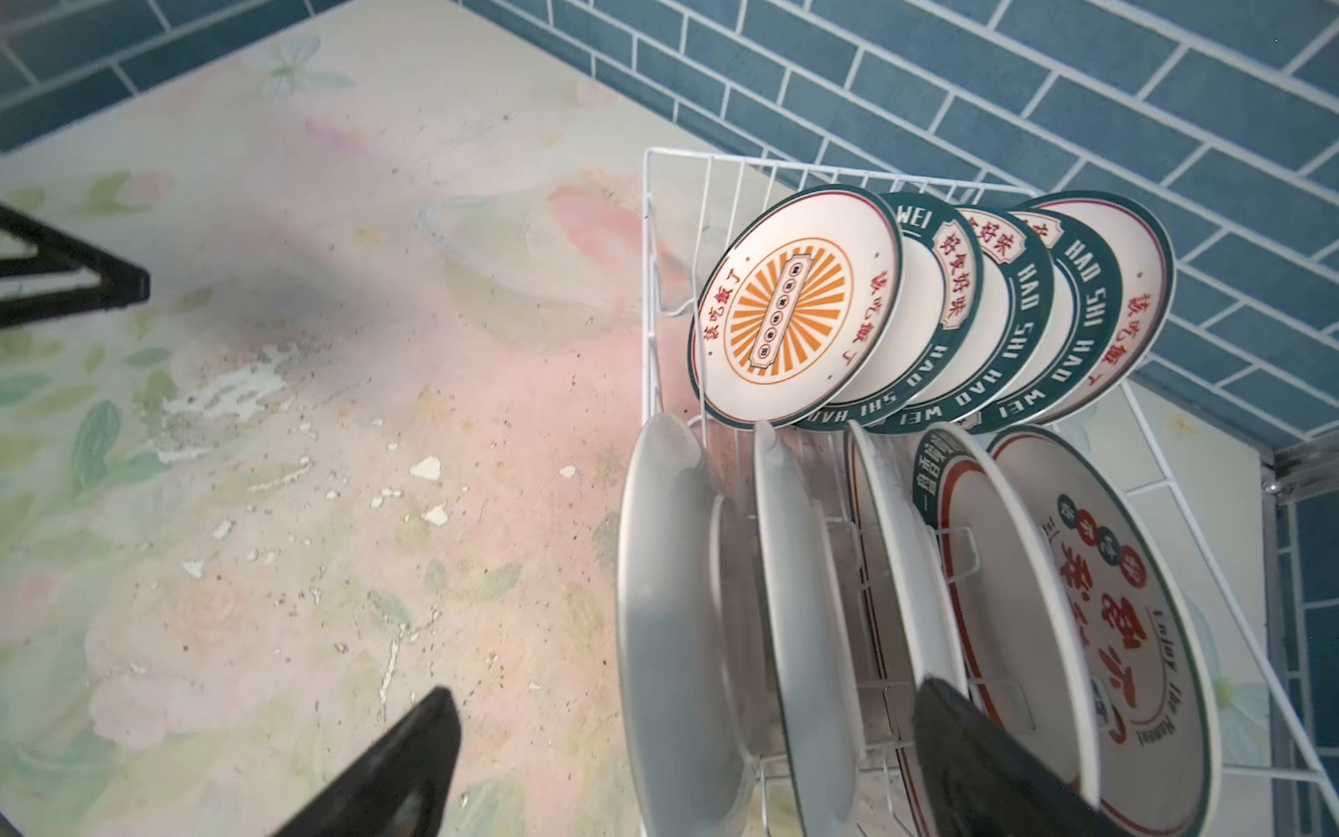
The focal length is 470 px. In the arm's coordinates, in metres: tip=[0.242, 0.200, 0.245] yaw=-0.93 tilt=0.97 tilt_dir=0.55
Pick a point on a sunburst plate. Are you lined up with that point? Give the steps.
Sunburst plate: at (794, 308)
Spot straight below the gripper: (653, 709)
Gap right in the picture ≈ 0.109 m
Gap up in the picture ≈ 0.246 m
Picture right, in the arm's axes = (cos(yaw), sin(yaw)) = (cos(-0.93), sin(-0.93)) = (0.598, -0.802)
Picture up, in the arm's axes = (-sin(yaw), cos(yaw)) = (0.802, 0.598)
Move = gap right × picture right + gap up × picture up = 0.109 × (0.598, -0.802) + 0.246 × (0.802, 0.598) = (0.262, 0.060) m
New position = tip + move = (0.242, 0.200) + (0.262, 0.060) = (0.504, 0.260) m
Length of the move = √(0.262² + 0.060²) = 0.269 m
Lined up (within 0.02 m)? 0.269 ≥ 0.02, so no
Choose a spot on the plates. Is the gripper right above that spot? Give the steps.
Plates: at (941, 348)
Spot straight below the gripper: (653, 709)
Gap right in the picture ≈ 0.187 m
Gap up in the picture ≈ 0.190 m
Picture right, in the arm's axes = (cos(yaw), sin(yaw)) = (cos(-0.93), sin(-0.93)) = (0.598, -0.802)
Picture up, in the arm's axes = (-sin(yaw), cos(yaw)) = (0.802, 0.598)
Move = gap right × picture right + gap up × picture up = 0.187 × (0.598, -0.802) + 0.190 × (0.802, 0.598) = (0.264, -0.036) m
New position = tip + move = (0.242, 0.200) + (0.264, -0.036) = (0.506, 0.164) m
Length of the move = √(0.264² + (-0.036)²) = 0.266 m
Lined up (within 0.02 m)? 0.266 ≥ 0.02, so no
